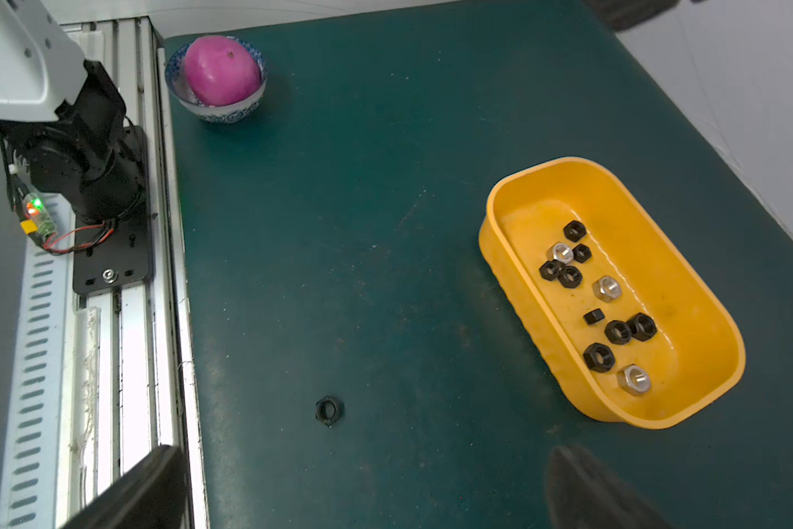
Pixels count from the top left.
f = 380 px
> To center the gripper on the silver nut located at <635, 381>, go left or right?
right
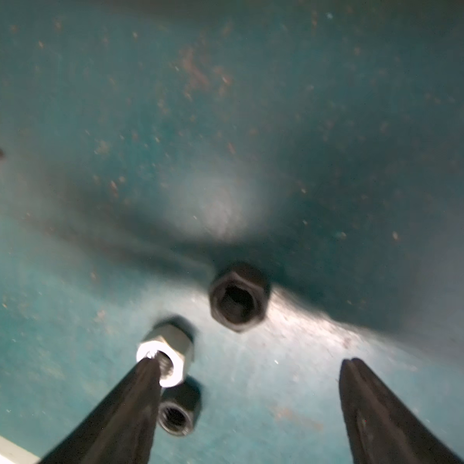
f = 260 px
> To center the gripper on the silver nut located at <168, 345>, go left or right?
left
